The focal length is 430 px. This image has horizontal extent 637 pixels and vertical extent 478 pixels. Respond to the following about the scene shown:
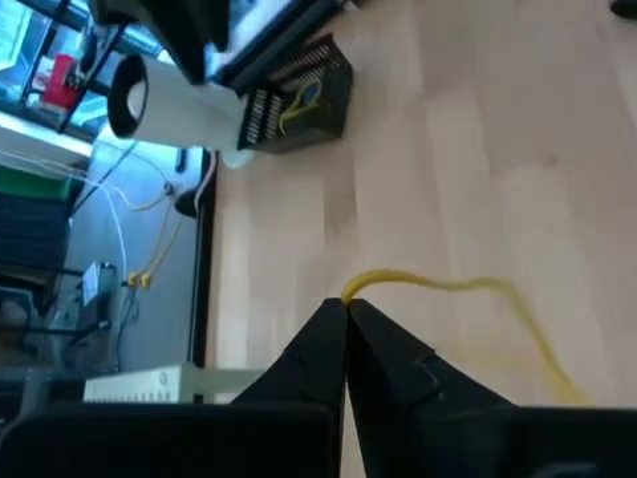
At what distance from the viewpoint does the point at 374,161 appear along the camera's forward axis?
1.462ft

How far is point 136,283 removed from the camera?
3062 mm

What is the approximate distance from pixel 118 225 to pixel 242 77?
133.49 inches

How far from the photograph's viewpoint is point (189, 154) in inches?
114.35

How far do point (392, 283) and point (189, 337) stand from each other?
343 mm

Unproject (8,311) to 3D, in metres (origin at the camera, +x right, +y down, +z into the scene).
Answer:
(-2.545, 0.594, 3.394)

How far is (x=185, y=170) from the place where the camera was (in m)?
2.903

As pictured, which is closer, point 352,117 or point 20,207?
point 352,117

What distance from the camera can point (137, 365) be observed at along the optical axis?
271.9 centimetres

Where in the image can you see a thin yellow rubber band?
(457, 287)

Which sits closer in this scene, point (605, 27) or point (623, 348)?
point (623, 348)

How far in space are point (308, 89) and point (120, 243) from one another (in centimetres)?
341.9

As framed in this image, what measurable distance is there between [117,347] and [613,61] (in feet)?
10.886

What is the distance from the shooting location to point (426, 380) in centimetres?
6.5

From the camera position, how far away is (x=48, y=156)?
4422mm

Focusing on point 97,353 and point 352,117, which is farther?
point 97,353

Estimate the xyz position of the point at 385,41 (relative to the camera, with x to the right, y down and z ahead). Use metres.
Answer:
(0.073, -0.218, 0.477)

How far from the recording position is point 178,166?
2994 millimetres
